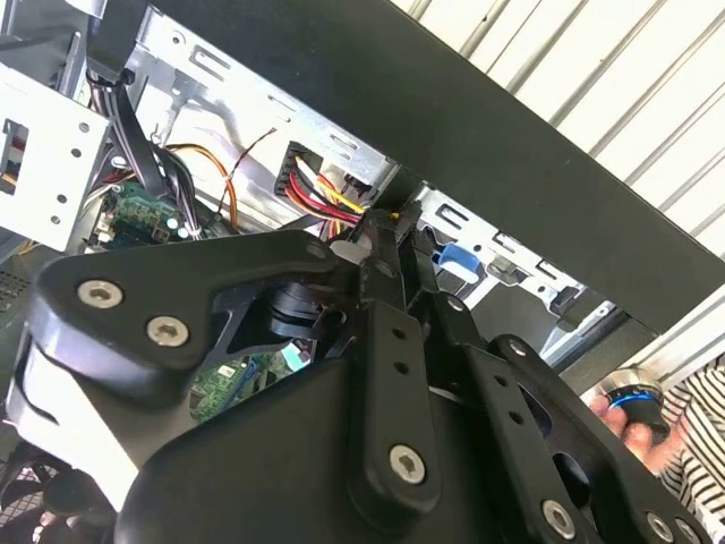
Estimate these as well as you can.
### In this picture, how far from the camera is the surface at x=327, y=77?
About 5.1 inches

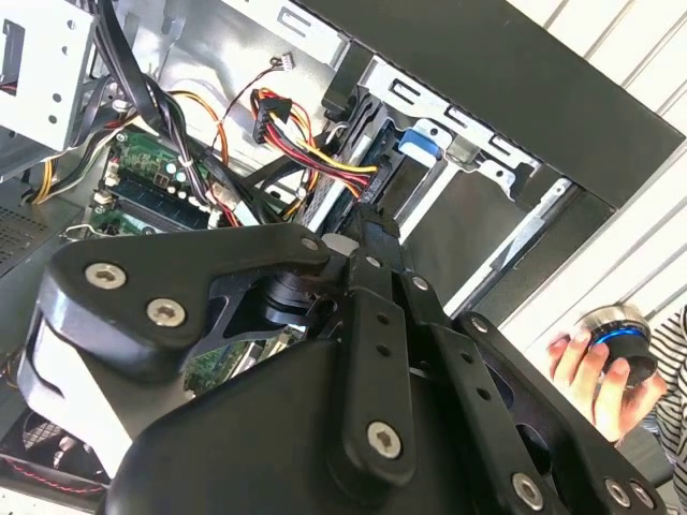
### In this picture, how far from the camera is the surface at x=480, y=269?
About 8.0 inches

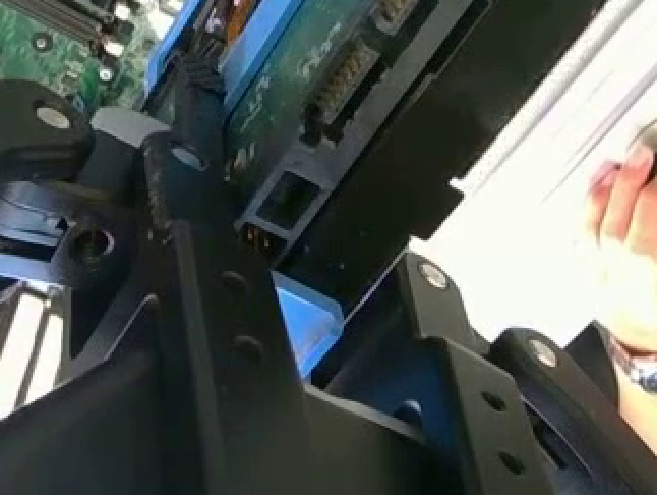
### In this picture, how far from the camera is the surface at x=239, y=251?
About 3.8 inches

